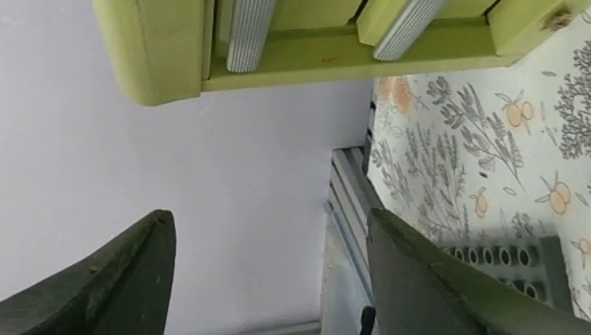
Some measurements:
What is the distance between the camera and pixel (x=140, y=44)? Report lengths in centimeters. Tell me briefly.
Measured from the camera, pixel (x=140, y=44) is 18.1 cm away.
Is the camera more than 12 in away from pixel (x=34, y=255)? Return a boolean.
true
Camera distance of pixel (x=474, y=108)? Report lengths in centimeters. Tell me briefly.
Pixel (x=474, y=108) lies at roughly 31.6 cm from the camera.
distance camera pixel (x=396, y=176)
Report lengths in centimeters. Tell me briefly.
The distance from the camera to pixel (x=396, y=176) is 44.3 cm.
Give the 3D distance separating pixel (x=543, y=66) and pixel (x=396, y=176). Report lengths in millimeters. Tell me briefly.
Measured point to point, pixel (x=543, y=66) and pixel (x=396, y=176) are 198 mm apart.
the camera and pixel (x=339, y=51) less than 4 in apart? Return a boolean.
false
